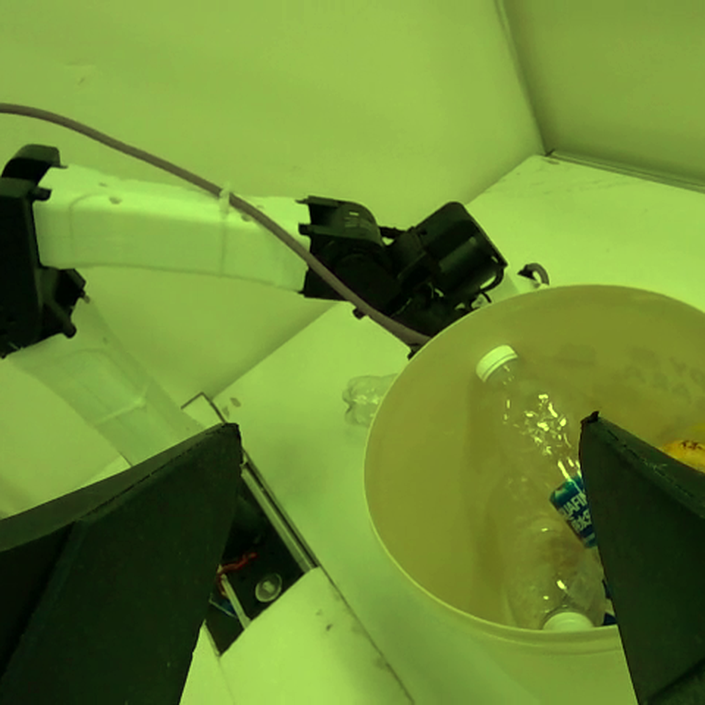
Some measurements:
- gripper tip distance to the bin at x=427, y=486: 10.4 in.
